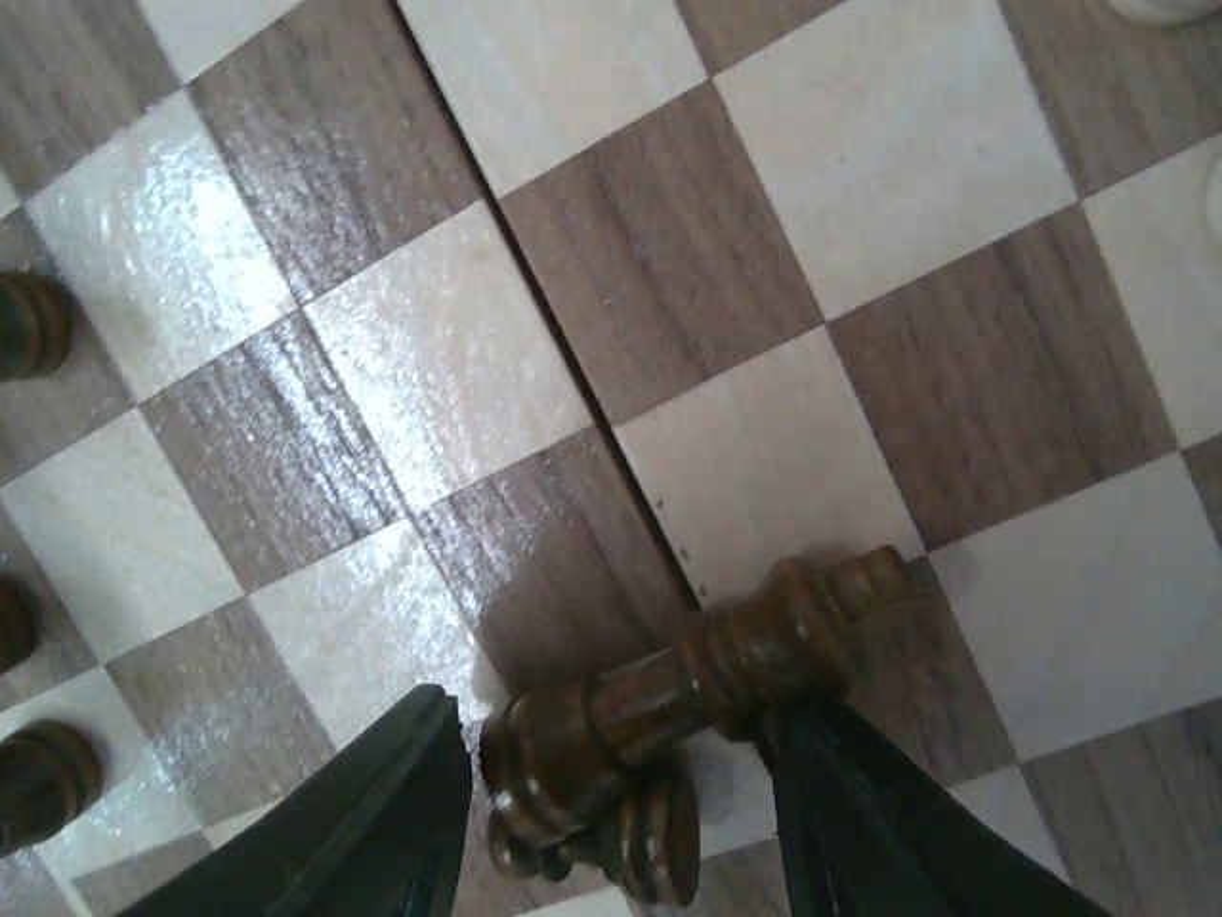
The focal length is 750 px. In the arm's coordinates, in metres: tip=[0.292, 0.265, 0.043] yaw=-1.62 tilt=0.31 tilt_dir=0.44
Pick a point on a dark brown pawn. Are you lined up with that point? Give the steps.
Dark brown pawn: at (48, 763)
Where the gripper would land: (620, 722)
Offset right in the image: about -0.088 m
Offset up in the image: about -0.016 m
Image right, in the arm's axes = (cos(yaw), sin(yaw)) = (cos(-1.62), sin(-1.62)) = (-0.049, -0.999)
Image up, in the arm's axes = (-sin(yaw), cos(yaw)) = (0.999, -0.049)
Move = offset right * image right + offset up * image up = -0.088 * (-0.049, -0.999) + (-0.016) * (0.999, -0.049) = (-0.012, 0.089) m
New position = tip + move = (0.292, 0.265) + (-0.012, 0.089) = (0.280, 0.354) m
Distance to move = sqrt((-0.012)^2 + 0.089^2) = 0.090 m
Lined up (within 0.02 m)? 0.090 >= 0.02, so no
